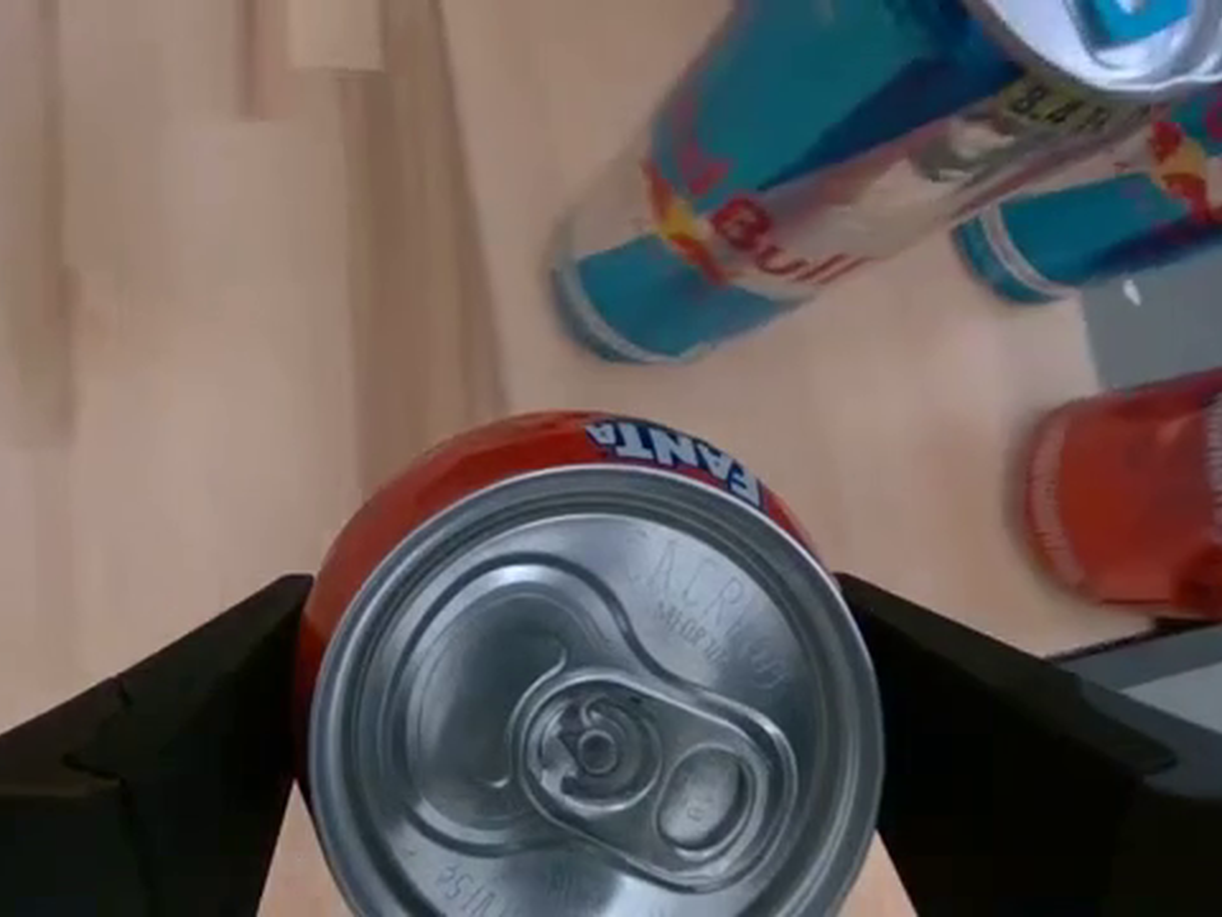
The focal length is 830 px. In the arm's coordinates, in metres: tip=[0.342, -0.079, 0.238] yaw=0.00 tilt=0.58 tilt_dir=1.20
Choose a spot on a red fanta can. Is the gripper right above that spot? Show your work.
Red fanta can: pixel (596, 689)
Spot straight below the gripper: (577, 603)
Error right in the picture ≈ -0.007 m (measured in the arm's xy plane; from this camera angle, the point appears right of the landing spot)
Error up in the picture ≈ -0.008 m
Picture right, in the arm's axes = (cos(yaw), sin(yaw)) = (cos(0.00), sin(0.00)) = (1.000, 0.000)
Picture up, in the arm's axes = (-sin(yaw), cos(yaw)) = (0.000, 1.000)
Move = error right * picture right + error up * picture up = -0.007 * (1.000, 0.000) + (-0.008) * (0.000, 1.000) = (-0.007, -0.008) m
Goal = tip + move = (0.342, -0.079) + (-0.007, -0.008) = (0.335, -0.087) m
Distance to move = sqrt((-0.007)^2 + (-0.008)^2) = 0.011 m
Lined up (within 0.02 m)? 0.011 < 0.02, so yes
